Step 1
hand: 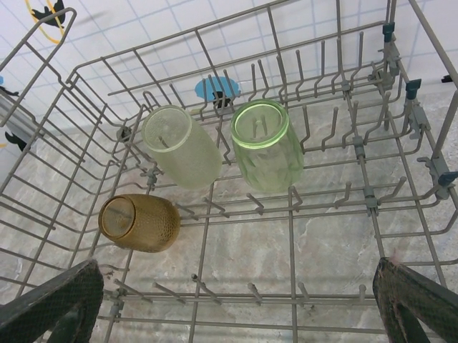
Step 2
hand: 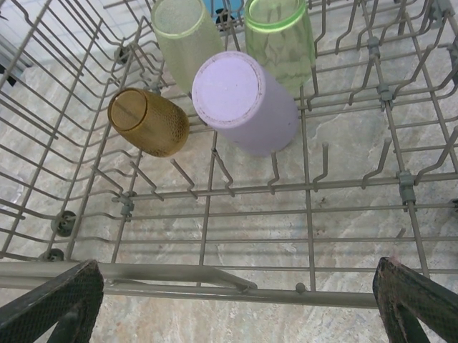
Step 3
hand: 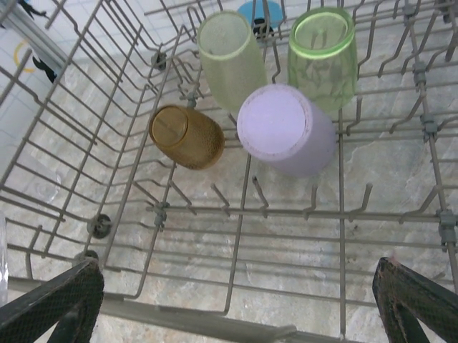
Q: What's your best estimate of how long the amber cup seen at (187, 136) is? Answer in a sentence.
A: Taking its longest dimension, the amber cup seen at (187, 136) measures about 0.10 m.
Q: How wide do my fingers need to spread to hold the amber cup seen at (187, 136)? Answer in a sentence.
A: The estimated width of the amber cup seen at (187, 136) is 0.06 m.
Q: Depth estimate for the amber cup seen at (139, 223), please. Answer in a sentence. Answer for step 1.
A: Along the camera's viewing axis, the amber cup seen at (139, 223) is 0.31 m out.
